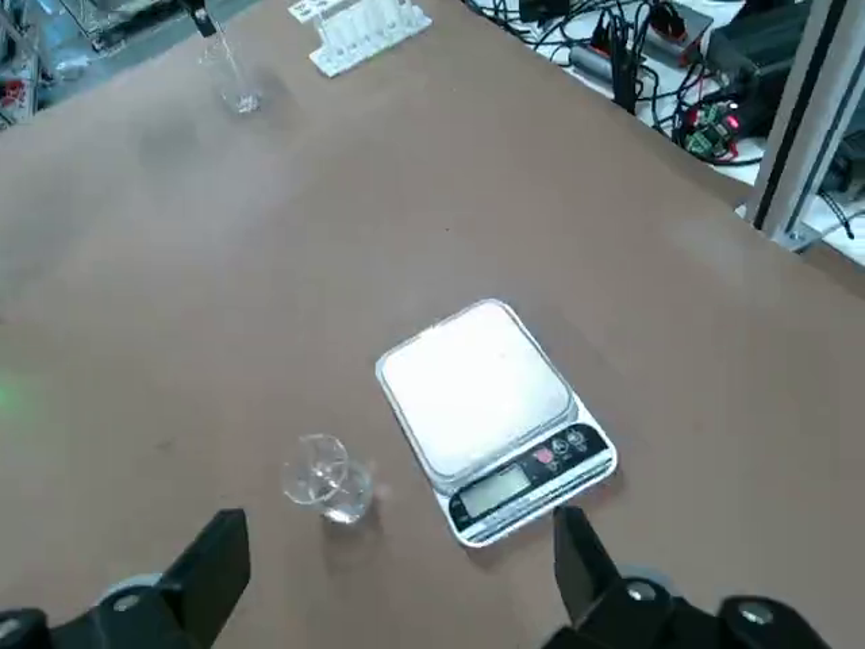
Operator: Going 0.2 meters along the direction the fingers point: short of the balance @ x=503, y=436 still? Reply YES or NO.
Robot: YES
Operator: I need to center on the balance @ x=503, y=436. Shift left or right?
Robot: It's right for the balance @ x=503, y=436.
